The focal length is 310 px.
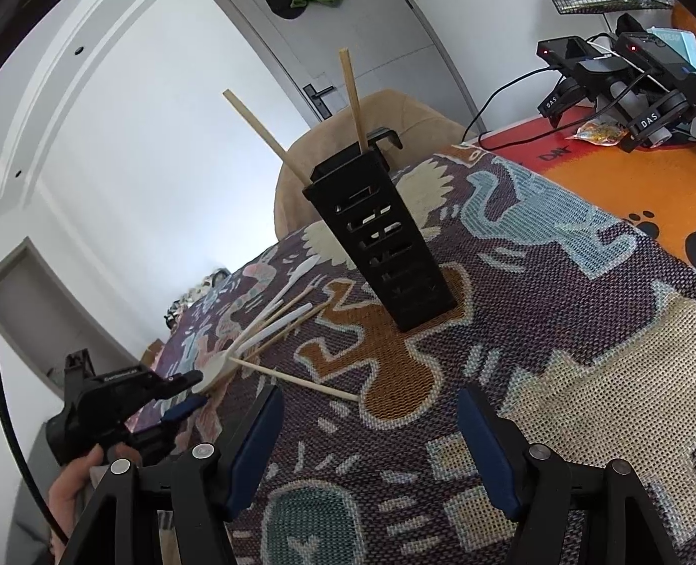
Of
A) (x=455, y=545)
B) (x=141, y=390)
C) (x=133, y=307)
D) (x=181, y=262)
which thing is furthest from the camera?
(x=133, y=307)

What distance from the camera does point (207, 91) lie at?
138.5 cm

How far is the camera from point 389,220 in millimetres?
173

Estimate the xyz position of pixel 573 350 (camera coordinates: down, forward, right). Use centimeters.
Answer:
(3.3, 12.5, 11.6)

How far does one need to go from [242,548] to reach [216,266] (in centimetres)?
208.5

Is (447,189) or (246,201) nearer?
(447,189)

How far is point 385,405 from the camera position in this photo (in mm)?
177

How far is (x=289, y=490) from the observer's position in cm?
15.8

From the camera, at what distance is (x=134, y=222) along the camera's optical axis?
179.2 cm

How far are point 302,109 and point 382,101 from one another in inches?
41.98

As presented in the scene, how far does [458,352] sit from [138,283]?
8.488 feet

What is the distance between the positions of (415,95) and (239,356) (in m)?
1.656

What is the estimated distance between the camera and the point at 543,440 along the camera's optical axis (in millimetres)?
105

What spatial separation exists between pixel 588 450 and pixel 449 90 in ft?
5.971

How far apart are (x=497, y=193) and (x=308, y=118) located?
152.5 centimetres

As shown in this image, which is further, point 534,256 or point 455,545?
point 534,256

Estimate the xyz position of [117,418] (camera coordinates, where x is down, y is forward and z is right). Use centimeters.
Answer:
(11.1, 19.4, -20.6)

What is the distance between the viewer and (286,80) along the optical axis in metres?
1.390

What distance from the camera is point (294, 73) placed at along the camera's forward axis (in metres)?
1.369

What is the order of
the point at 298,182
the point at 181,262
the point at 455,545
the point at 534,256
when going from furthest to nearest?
the point at 181,262 > the point at 298,182 > the point at 534,256 > the point at 455,545

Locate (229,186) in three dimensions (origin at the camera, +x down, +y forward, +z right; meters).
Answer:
(-0.592, 1.718, -0.724)

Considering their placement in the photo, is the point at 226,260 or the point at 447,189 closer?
the point at 447,189

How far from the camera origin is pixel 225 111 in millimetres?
1467
